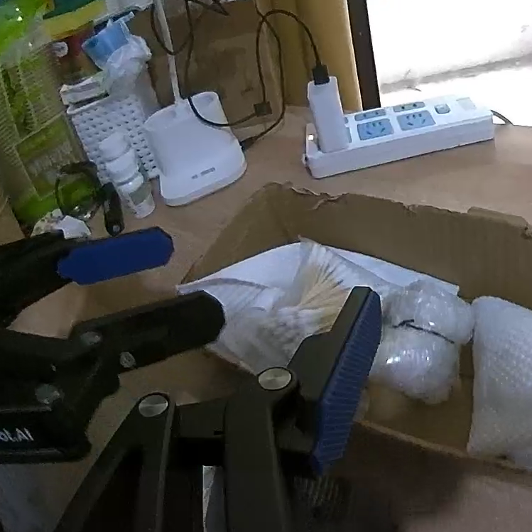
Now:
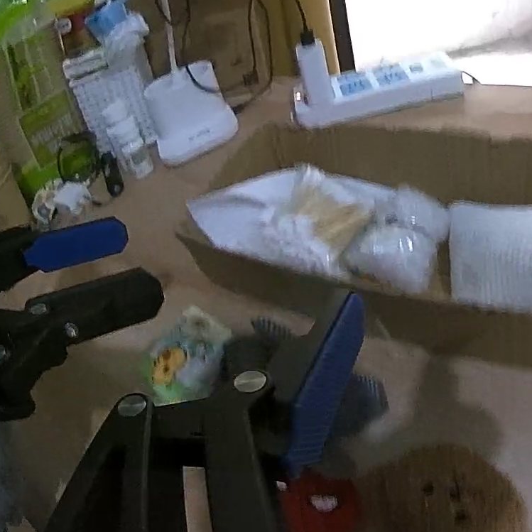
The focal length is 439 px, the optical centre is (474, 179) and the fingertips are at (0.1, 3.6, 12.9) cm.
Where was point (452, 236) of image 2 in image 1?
[476, 342]
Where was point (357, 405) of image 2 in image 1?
[368, 525]
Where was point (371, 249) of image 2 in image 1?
[384, 360]
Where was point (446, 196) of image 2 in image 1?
[471, 288]
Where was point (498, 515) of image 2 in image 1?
out of view
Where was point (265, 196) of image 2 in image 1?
[265, 277]
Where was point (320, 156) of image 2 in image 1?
[329, 228]
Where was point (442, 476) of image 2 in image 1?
out of view
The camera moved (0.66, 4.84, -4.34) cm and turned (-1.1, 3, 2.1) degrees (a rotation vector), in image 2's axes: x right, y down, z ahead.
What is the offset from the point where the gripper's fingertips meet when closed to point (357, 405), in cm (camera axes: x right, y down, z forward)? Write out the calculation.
Match in image 1: (368, 525)
Lens distortion: too large to triangulate
Estimated depth: about 19.4 cm
Right of the camera: about -5.9 cm
Down from the camera: about 11.3 cm
Offset = (right, down, depth) - fingertips = (-5.9, 11.3, 19.4) - (0.1, 3.6, 12.9) = (-6.0, 7.7, 6.5) cm
Between the fingers? no
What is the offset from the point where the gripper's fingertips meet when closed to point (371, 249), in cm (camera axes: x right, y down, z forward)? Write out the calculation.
Match in image 1: (384, 360)
Lens distortion: too large to triangulate
Estimated depth: about 25.2 cm
Right of the camera: about -6.1 cm
Down from the camera: about 4.1 cm
Offset = (right, down, depth) - fingertips = (-6.1, 4.1, 25.2) - (0.1, 3.6, 12.9) = (-6.2, 0.5, 12.3) cm
Between the fingers? no
